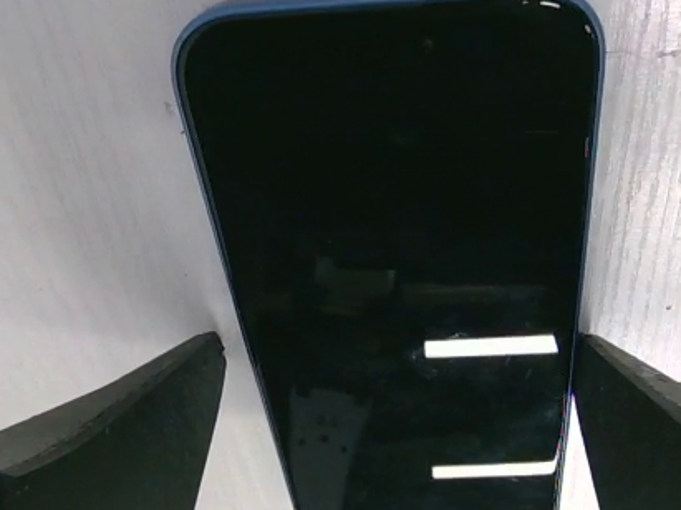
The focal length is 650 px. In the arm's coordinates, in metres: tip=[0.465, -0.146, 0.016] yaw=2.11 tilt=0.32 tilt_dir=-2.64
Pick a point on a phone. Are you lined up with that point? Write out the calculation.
Phone: at (393, 139)
Where the gripper would land: (396, 348)
Offset right in the picture ≈ 0.000 m
Offset up in the picture ≈ 0.054 m
Picture right, in the arm's axes = (cos(yaw), sin(yaw)) = (cos(2.11), sin(2.11)) = (-0.513, 0.858)
Picture up, in the arm's axes = (-sin(yaw), cos(yaw)) = (-0.858, -0.513)
Move = offset right · picture right + offset up · picture up = 0.000 · (-0.513, 0.858) + 0.054 · (-0.858, -0.513) = (-0.046, -0.028) m
Target = tip + move = (0.465, -0.146) + (-0.046, -0.028) = (0.419, -0.174) m
Distance to move = √((-0.046)² + (-0.028)²) = 0.054 m
Lined up (within 0.02 m)? 0.054 ≥ 0.02, so no
